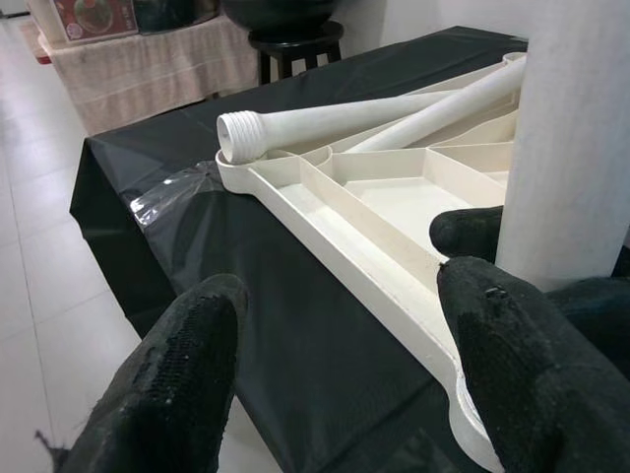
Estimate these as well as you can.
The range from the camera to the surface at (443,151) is 414 mm.
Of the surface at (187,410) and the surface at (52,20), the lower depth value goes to the surface at (187,410).
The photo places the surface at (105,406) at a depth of 62 mm.
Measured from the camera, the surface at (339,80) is 691 mm away.
